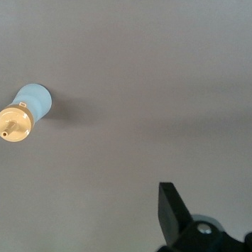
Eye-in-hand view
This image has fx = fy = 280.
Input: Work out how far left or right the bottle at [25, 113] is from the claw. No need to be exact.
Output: My estimate is 9 cm left.
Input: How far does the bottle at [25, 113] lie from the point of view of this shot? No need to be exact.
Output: Its depth is about 40 cm.
